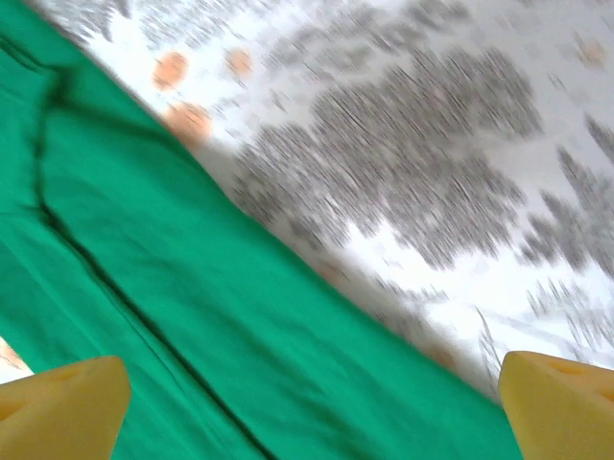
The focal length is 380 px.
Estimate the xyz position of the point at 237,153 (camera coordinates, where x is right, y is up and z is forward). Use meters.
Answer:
(-0.040, 0.042, 0.208)

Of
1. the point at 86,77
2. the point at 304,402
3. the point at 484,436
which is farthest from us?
the point at 86,77

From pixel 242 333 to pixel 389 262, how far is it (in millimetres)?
84

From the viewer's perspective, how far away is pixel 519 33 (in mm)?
175

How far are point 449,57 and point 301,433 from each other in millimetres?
199

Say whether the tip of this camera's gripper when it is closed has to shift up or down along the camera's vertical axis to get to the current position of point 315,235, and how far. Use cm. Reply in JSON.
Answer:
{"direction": "up", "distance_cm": 3.3}

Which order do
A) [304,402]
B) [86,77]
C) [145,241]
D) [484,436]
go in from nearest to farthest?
[484,436], [304,402], [145,241], [86,77]

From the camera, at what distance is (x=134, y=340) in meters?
0.203

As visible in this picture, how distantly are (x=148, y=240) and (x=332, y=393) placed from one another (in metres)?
0.127

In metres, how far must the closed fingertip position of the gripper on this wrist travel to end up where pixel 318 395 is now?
0.098

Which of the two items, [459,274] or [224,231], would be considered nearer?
[459,274]

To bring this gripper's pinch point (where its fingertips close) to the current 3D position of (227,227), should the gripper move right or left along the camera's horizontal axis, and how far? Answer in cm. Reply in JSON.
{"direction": "left", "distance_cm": 4.4}

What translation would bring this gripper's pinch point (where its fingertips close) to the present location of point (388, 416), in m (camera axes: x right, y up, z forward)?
(0.035, -0.051, 0.080)

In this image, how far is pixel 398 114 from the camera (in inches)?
7.37

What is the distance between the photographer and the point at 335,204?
7.57 inches

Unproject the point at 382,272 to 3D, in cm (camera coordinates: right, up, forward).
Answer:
(3.6, -2.1, 18.4)

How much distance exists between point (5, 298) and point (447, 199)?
0.269 m

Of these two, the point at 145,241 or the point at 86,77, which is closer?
the point at 145,241

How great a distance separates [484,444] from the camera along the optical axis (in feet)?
0.534

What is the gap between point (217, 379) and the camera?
19.4cm

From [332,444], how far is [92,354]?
0.469ft

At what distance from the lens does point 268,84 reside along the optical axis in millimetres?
207

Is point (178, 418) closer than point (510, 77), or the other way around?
point (510, 77)

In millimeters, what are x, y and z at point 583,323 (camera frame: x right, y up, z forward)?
(119, -41, 160)

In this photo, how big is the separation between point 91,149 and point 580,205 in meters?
0.256

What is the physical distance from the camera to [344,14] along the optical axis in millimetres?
198

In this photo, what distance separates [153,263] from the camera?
0.672 feet
